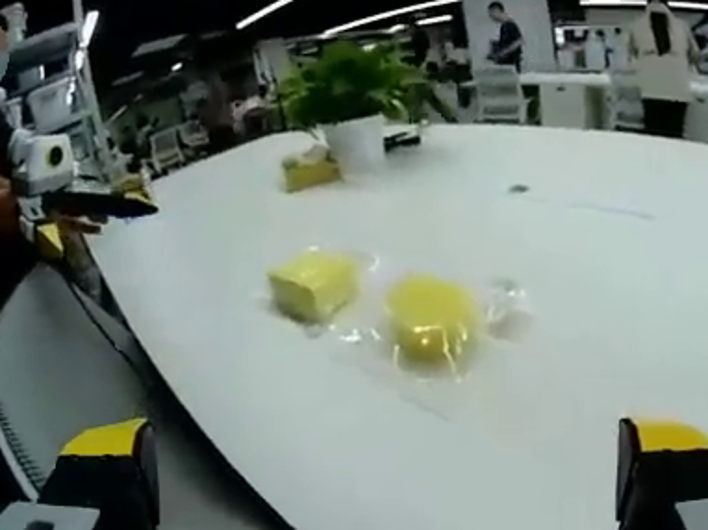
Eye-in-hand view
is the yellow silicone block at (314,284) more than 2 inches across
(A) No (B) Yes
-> (B) Yes
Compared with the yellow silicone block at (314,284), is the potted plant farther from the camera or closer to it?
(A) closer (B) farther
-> (B) farther
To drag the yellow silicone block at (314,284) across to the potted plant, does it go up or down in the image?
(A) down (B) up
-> (B) up
